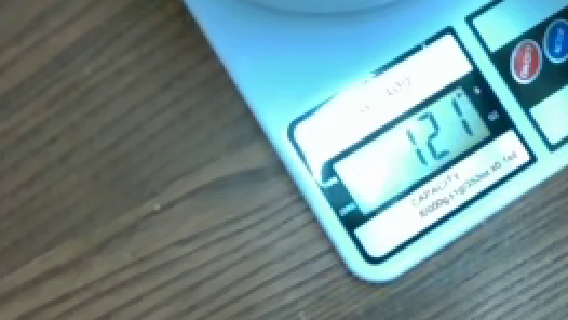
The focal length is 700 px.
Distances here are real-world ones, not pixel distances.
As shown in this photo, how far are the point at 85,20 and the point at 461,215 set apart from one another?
6.25 inches

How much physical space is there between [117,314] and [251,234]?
5.2cm

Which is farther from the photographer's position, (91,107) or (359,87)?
(91,107)

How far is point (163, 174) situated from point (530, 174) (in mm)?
130

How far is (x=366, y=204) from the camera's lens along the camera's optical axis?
0.768 feet

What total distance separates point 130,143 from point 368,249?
0.097 meters

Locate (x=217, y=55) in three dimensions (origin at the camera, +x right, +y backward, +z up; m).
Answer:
(-0.024, -0.270, 0.039)

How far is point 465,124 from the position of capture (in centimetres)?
23.3

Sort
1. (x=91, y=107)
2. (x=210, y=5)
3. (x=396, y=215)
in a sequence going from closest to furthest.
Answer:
(x=396, y=215) → (x=210, y=5) → (x=91, y=107)

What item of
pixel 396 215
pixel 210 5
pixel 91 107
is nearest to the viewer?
pixel 396 215

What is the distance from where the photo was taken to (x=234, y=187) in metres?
0.260

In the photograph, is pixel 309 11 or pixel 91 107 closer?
pixel 309 11

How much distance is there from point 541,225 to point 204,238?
119 mm

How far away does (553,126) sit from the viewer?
0.230 meters

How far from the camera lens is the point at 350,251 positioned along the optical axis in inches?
9.17

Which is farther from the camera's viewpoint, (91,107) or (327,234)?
(91,107)

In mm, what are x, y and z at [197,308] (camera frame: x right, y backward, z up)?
(-28, -254, -51)

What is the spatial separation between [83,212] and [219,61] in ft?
0.236

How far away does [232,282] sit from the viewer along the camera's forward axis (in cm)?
25.3

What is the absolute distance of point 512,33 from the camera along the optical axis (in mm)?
234

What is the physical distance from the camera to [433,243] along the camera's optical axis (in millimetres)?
230

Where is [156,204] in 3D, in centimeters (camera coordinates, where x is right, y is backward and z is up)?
(-4.4, -26.3, -1.6)

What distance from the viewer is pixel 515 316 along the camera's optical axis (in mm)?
235
